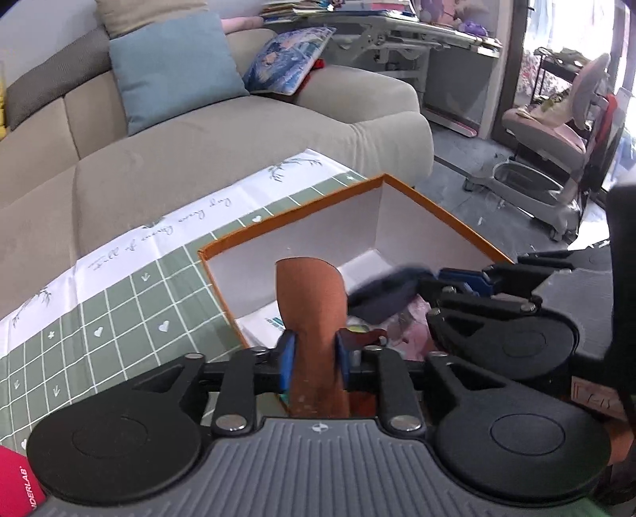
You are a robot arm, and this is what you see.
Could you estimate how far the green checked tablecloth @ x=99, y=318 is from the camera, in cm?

Roughly 31.3 centimeters from the viewpoint.

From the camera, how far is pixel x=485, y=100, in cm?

149.7 centimeters.

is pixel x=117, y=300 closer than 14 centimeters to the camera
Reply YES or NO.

NO

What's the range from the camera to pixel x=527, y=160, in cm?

I'd estimate 136.9 centimeters.

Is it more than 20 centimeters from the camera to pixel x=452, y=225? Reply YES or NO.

YES

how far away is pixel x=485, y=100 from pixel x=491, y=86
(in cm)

Roughly 11.7 centimeters in a straight line.

